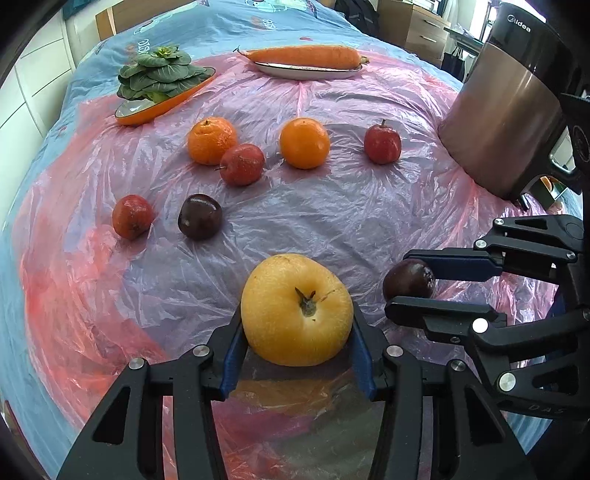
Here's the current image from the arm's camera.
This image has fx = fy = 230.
Q1. Can you tell me which is farther away, the plum at x=407, y=278 or the carrot at x=305, y=55? Answer in a sentence.
A1. That's the carrot.

Q2. Work out how far pixel x=455, y=198 is from pixel x=443, y=239. Use centimeters. Tell me briefly.
A2. Just about 5.3 cm.

Q3. I'd like the distance from the camera to the big yellow pear at x=295, y=310. Use centimeters. Tell me briefly.
A3. Around 8.7 cm.

Q4. in the picture how much farther away pixel x=179, y=74 is than pixel x=443, y=239
Use centimeters. Tell me briefly.
A4. Around 7.2 cm, I think.

Q5. Where along the depth axis is the pink plastic sheet at x=332, y=214, counting from the camera? Use centimeters. Answer in a sentence.
A5. The pink plastic sheet at x=332, y=214 sits about 14.6 cm away.

Q6. Camera distance of pixel x=314, y=102? Use centimeters. Tell me briefly.
A6. Roughly 20.8 cm from the viewpoint.

